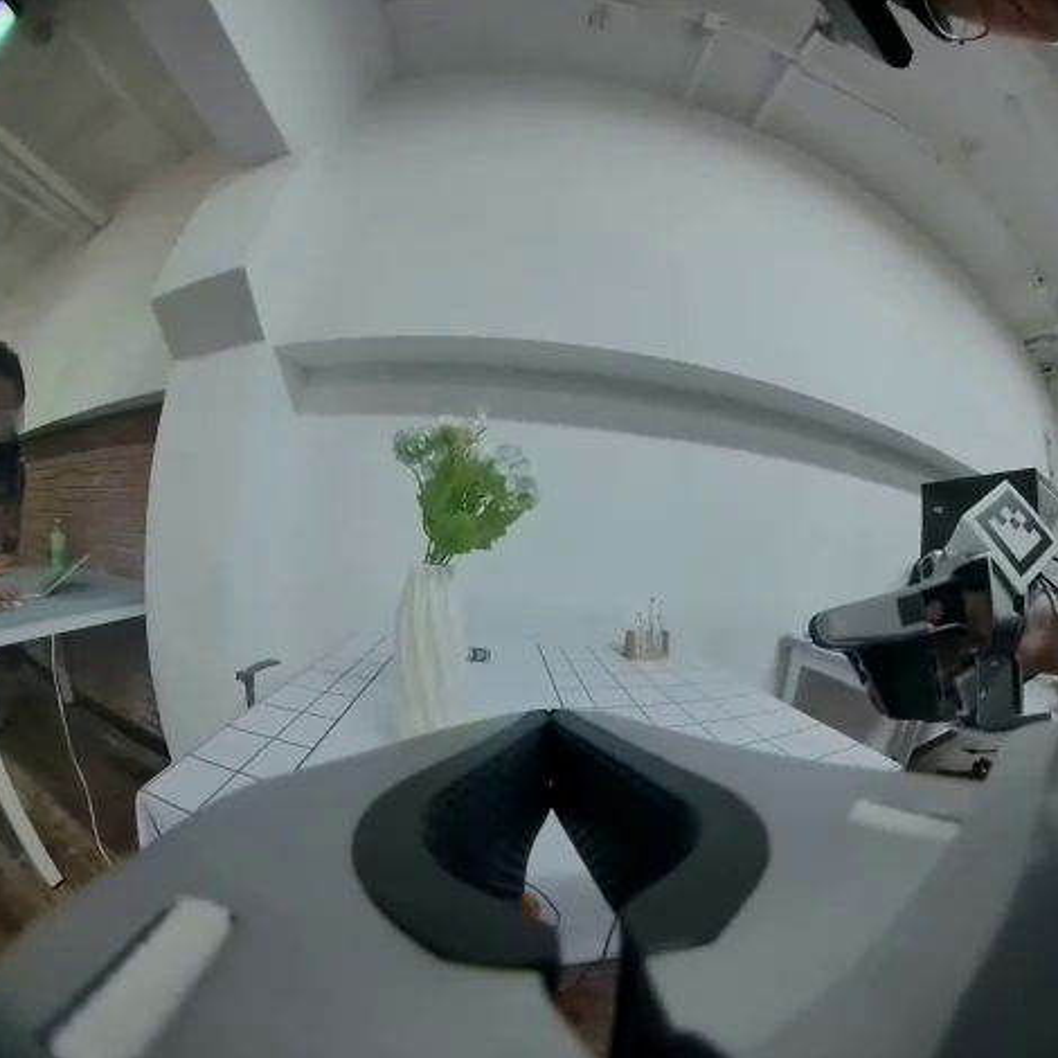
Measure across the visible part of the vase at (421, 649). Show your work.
Physical size ≈ 6.1 cm
Edge pixels: (395, 651), (458, 647)
Size in the image = √((458 − 395)² + (651 − 647)²) = 63 px
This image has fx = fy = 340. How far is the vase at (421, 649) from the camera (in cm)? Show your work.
Distance from the camera = focal length × physical size ÷ size in the image = 340 × 6.1 ÷ 63 = 32.9 cm
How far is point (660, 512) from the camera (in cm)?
93.3
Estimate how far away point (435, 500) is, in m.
0.309
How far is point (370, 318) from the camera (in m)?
0.702
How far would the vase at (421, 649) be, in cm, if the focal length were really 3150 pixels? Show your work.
Distance from the camera = focal length × physical size ÷ size in the image = 3150 × 6.1 ÷ 63 = 305.0 cm
